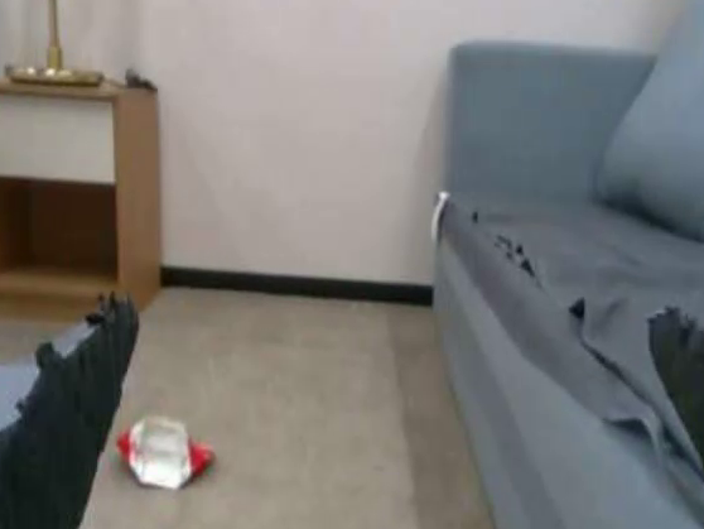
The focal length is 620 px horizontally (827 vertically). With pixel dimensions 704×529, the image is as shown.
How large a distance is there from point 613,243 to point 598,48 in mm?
722

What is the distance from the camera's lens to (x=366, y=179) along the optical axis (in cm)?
183.1

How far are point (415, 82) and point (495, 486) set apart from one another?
111.4 cm

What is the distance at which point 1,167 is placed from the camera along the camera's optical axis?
148.2cm

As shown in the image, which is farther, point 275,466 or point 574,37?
point 574,37

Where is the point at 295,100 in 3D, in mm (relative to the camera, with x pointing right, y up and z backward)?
(-163, 352, -1803)

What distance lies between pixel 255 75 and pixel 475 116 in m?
0.63

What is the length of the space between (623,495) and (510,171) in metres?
1.26

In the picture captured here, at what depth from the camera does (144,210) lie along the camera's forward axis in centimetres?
170.0

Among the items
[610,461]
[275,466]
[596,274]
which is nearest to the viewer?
[610,461]

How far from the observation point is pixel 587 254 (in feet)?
3.11

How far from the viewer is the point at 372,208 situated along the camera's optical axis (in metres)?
1.84

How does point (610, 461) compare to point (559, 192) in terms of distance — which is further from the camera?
point (559, 192)

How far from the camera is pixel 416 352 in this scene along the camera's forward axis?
1.55 meters

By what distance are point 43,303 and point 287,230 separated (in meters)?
0.68

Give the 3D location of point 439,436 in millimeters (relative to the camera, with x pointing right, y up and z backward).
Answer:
(171, -254, -1193)

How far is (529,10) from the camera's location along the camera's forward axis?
1.75 metres

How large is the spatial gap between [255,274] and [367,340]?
0.45m

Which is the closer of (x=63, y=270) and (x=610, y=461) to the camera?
(x=610, y=461)

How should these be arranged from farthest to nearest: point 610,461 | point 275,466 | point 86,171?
point 86,171 → point 275,466 → point 610,461

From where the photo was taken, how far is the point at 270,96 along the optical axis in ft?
5.91

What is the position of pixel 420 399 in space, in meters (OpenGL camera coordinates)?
(0.149, -0.222, -1.330)

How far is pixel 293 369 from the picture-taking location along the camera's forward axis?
1413 millimetres
